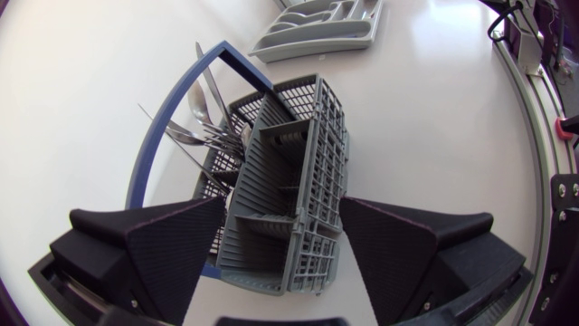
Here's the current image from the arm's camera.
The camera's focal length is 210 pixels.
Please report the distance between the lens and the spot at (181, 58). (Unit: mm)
Approximately 659 mm
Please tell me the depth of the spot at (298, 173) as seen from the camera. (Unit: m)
Approximately 0.27 m
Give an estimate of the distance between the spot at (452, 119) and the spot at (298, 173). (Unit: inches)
Approximately 9 in
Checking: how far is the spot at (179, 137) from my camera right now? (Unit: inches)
Approximately 9 in
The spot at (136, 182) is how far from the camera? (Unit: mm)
Approximately 118 mm
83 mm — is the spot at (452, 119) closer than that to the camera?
No
